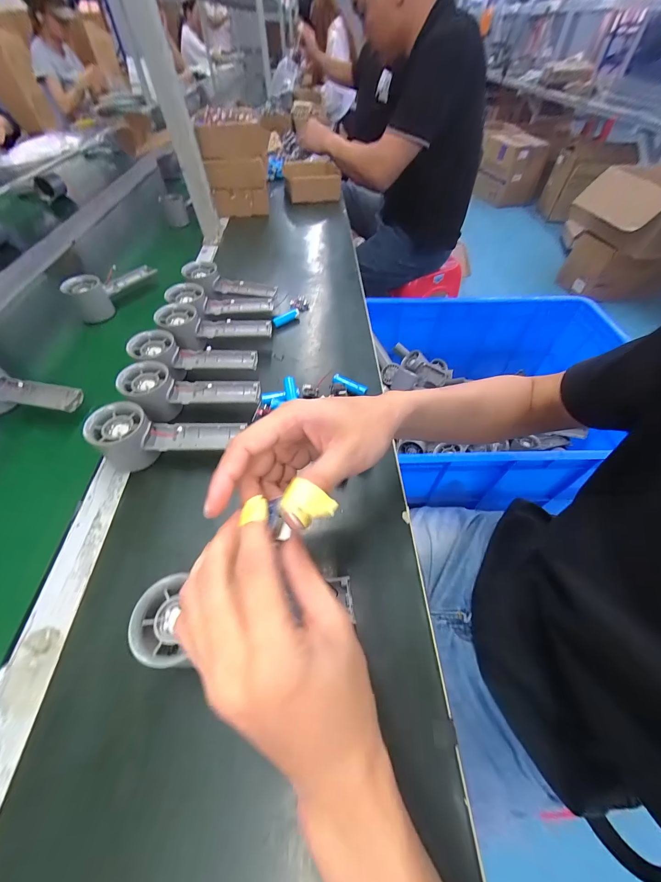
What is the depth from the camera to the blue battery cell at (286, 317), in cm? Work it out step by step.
Edge pixels: (272, 324), (300, 311)
Real size across the line of sight ≈ 5.1 cm
Size in the image = √((300 − 272)² + (324 − 311)²) = 31 px
Focal length ≈ 320 px
Distance = focal length × real size / size in the image = 320 × 5.1 / 31 = 52.6 cm
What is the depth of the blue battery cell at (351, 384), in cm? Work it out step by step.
Edge pixels: (332, 378), (366, 394)
Real size across the line of sight ≈ 5.2 cm
Size in the image = √((366 − 332)² + (394 − 378)²) = 38 px
Distance = focal length × real size / size in the image = 320 × 5.2 / 38 = 43.8 cm
